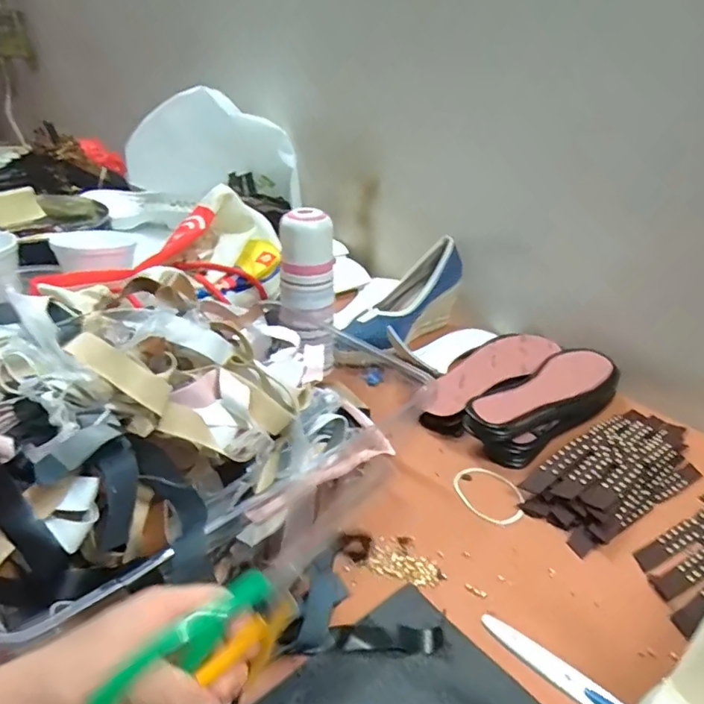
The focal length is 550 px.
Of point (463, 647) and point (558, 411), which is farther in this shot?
point (558, 411)

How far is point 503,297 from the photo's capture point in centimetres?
78.4

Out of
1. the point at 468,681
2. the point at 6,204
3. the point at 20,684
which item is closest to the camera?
the point at 20,684

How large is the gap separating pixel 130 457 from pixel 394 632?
22.1 cm

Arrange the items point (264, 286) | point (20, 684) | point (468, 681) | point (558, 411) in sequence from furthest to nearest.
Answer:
1. point (264, 286)
2. point (558, 411)
3. point (468, 681)
4. point (20, 684)

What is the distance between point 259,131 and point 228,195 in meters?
0.318

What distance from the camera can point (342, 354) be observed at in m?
0.682

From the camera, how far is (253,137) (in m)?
1.029

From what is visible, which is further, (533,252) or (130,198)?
(130,198)

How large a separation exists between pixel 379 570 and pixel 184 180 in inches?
38.35

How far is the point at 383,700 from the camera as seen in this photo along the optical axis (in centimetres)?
35.2

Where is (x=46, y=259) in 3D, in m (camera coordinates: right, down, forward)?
(-0.467, -0.141, 0.837)

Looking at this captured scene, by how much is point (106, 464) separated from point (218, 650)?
130 millimetres

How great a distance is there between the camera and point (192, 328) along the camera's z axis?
1.301 feet

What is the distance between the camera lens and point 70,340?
36.4cm

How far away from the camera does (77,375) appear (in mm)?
346

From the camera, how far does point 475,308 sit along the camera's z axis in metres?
0.797

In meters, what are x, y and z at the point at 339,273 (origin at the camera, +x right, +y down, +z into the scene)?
(-0.021, -0.132, 0.916)

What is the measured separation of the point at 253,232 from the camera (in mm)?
771

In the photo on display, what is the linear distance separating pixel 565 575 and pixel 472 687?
13.9 cm

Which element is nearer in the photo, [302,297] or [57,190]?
[302,297]

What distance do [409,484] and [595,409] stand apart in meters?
0.237

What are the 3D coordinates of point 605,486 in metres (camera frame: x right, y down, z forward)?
(0.235, 0.124, 0.506)
